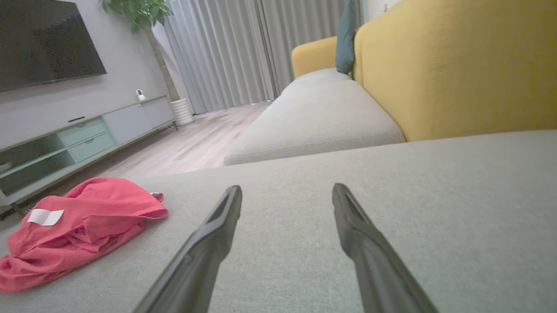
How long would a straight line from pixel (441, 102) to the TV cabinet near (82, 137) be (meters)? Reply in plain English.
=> It comes to 2.58 m.
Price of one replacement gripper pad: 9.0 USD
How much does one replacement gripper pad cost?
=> One replacement gripper pad costs 9.0 USD.
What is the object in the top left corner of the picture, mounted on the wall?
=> It is a flat-screen television.
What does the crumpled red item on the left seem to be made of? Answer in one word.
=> Fabric
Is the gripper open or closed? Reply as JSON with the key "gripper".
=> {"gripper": "open"}
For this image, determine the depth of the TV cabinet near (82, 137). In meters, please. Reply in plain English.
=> It's about 2.00 m away.
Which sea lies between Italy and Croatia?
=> The Adriatic Sea
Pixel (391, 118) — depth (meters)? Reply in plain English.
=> 0.69 m from the camera.
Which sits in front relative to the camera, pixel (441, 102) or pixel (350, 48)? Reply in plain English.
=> Pixel (441, 102) is nearer.
